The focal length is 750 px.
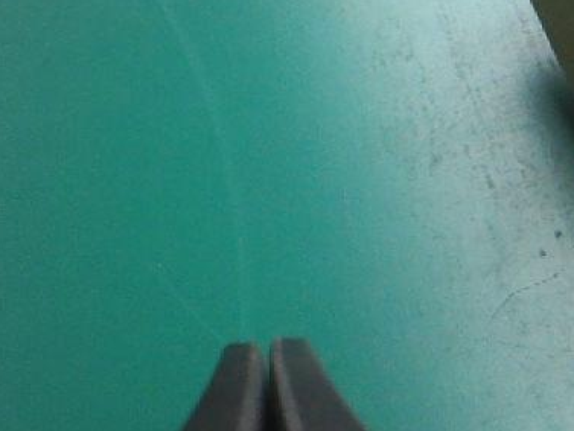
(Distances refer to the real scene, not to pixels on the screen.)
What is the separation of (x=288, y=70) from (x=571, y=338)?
0.781 feet

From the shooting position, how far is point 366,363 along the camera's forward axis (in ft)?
1.28

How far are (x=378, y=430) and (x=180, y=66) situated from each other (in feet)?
0.93

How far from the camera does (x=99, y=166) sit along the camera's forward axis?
50.4cm

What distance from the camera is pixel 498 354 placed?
0.37m

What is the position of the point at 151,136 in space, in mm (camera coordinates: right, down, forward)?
(-91, -53, 502)

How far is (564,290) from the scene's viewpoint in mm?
377

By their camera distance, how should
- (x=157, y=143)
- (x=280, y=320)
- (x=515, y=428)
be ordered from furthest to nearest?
(x=157, y=143), (x=280, y=320), (x=515, y=428)

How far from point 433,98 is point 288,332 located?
0.16 m

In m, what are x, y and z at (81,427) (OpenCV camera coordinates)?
(-0.116, 0.119, 0.424)

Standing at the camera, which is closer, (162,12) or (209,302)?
(209,302)

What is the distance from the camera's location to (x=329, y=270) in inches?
16.52

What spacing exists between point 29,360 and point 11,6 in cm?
30.6

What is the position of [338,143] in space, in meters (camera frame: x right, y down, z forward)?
(0.031, -0.043, 0.454)

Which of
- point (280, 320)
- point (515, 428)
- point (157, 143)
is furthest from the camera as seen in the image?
point (157, 143)

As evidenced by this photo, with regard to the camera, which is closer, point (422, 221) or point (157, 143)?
point (422, 221)

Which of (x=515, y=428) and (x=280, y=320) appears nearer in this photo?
(x=515, y=428)

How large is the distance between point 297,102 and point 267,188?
0.203ft

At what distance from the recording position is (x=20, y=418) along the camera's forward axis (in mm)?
439

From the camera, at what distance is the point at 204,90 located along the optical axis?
1.657ft

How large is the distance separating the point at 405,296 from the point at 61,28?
35.0 cm

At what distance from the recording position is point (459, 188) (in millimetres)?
417

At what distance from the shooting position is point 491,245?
15.66 inches
